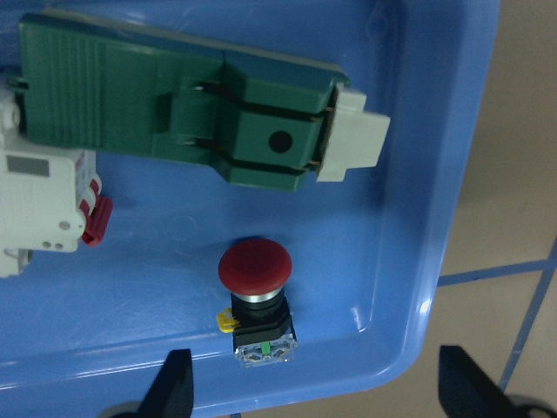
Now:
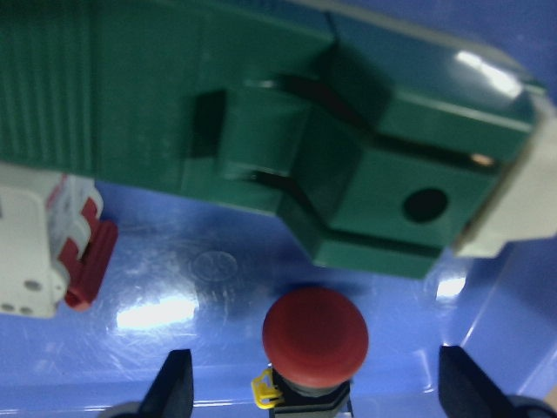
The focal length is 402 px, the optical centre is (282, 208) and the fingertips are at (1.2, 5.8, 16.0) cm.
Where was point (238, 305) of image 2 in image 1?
[201, 259]
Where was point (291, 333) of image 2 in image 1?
[237, 265]
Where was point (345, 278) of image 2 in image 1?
[275, 230]
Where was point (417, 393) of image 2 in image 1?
[353, 333]
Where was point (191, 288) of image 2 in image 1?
[166, 247]
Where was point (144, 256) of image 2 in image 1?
[132, 223]
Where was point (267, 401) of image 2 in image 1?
[229, 327]
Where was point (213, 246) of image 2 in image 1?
[179, 212]
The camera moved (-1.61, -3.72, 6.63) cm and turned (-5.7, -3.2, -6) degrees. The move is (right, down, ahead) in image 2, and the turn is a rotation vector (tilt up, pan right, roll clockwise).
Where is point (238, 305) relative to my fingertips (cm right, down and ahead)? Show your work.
Same point in image 1: (201, 259)
Lens distortion: small
With the camera's turn undone = (201, 259) rotated by (5.7, 3.2, 6) degrees = (222, 211)
Parallax in y = 211 - 305 = -94 px
Pixels from centre = 211 - 208 = 3 px
Depth = (focal length · move down - pixels from centre · move ahead) / parallax = (402 · (-3.72) - 3 · 6.63) / (-94) = (-1495.44 - 19.89) / (-94) = -1515.33 / (-94) = 16.1 cm
Right of the camera = (x - centre x) · depth / focal length = (238 - 282) · 16.1 / 402 = -1.8 cm
Down from the camera = (y - centre y) · depth / focal length = (305 - 208) · 16.1 / 402 = 3.9 cm
From the fingertips = (right, down, depth) - fingertips = (-1.8, 3.9, 16.1) - (1.2, 5.8, 16.0) = (-3.0, -1.9, 0.1) cm
Between the fingers? no
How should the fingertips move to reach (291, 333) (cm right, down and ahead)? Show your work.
Same point in image 1: (237, 265)
Lens distortion: small
With the camera's turn undone = (237, 265) rotated by (5.7, 3.2, 6) degrees = (256, 221)
Parallax in y = 221 - 333 = -112 px
Pixels from centre = 221 - 208 = 13 px
Depth = (focal length · move down - pixels from centre · move ahead) / parallax = (402 · (-3.72) - 13 · 6.63) / (-112) = (-1495.44 - 86.19) / (-112) = -1581.63 / (-112) = 14.1 cm
Right of the camera = (x - centre x) · depth / focal length = (291 - 282) · 14.1 / 402 = 0.3 cm
Down from the camera = (y - centre y) · depth / focal length = (333 - 208) · 14.1 / 402 = 4.4 cm
From the fingertips = (right, down, depth) - fingertips = (0.3, 4.4, 14.1) - (1.2, 5.8, 16.0) = (-0.9, -1.4, -1.9) cm
Between the fingers? maybe
